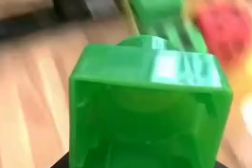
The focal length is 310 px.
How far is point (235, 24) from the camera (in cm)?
45.2
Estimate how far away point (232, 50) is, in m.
0.450
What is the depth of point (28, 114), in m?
0.476
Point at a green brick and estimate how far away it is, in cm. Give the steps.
Pixel: (144, 135)
Opposite edges: (70, 144), (212, 164)
Size in the image = √((212 - 70)² + (164 - 144)²) = 143 px
Actual size ≈ 3.3 cm
Depth = focal length × actual size / size in the image = 310 × 3.3 / 143 = 7.2 cm
